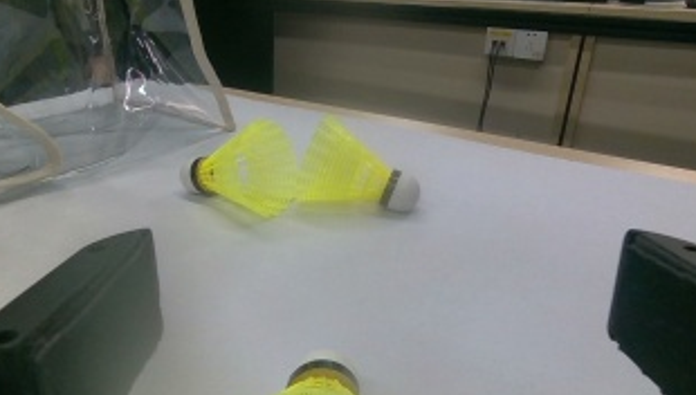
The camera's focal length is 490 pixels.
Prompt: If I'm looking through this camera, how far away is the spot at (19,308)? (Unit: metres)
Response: The depth is 0.061 m.

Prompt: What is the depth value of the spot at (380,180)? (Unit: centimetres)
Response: About 32.8 cm from the camera.

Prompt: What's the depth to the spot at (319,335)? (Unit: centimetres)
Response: It's about 22.2 cm away.

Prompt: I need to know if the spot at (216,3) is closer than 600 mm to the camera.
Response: No

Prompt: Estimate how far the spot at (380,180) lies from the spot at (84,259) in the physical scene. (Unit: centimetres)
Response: About 26.0 cm.

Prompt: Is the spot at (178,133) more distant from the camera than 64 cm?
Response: No

